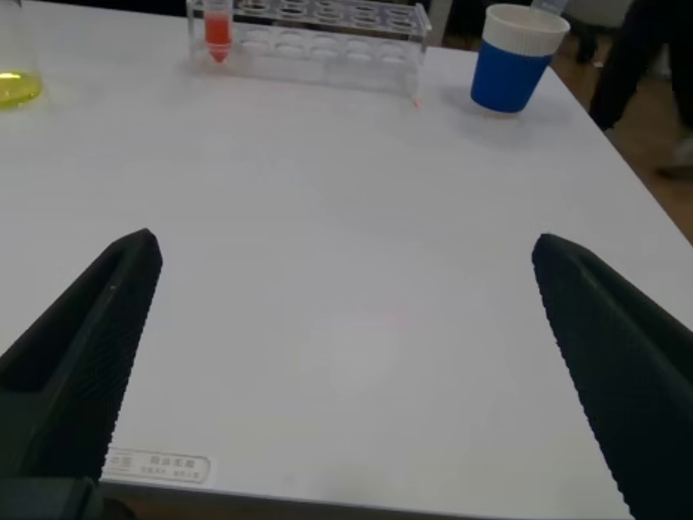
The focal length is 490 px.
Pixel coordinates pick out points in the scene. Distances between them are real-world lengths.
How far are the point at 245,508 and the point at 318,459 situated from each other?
0.128 feet

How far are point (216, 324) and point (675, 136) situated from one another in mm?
2591

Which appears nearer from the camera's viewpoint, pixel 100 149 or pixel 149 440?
pixel 149 440

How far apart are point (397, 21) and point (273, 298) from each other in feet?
1.192

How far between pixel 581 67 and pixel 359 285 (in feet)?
9.773

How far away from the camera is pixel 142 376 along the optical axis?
0.777 ft

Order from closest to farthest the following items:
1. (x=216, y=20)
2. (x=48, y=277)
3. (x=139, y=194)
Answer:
(x=48, y=277), (x=139, y=194), (x=216, y=20)

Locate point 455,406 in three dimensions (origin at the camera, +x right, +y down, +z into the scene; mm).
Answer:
(56, 76, 254)

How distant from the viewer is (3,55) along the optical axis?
0.387 meters

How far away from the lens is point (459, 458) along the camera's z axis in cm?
23.4

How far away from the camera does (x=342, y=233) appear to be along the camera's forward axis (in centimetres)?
34.3

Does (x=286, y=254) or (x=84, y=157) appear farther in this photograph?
(x=84, y=157)

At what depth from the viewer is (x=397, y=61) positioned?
53.7 cm

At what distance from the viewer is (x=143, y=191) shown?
13.64 inches

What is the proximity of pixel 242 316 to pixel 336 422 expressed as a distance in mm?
82

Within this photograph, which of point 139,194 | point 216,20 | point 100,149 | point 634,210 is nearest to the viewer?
point 139,194

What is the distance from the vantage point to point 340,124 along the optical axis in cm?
46.1

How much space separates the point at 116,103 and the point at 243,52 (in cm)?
15.3

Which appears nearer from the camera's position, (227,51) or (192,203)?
(192,203)

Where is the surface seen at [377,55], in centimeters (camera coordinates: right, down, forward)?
(3.4, -23.2, 55.7)

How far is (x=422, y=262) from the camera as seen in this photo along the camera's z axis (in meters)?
0.332

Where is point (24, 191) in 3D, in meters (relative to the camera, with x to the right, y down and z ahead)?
(-0.229, -0.049, 0.326)

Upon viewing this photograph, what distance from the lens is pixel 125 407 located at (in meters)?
0.223
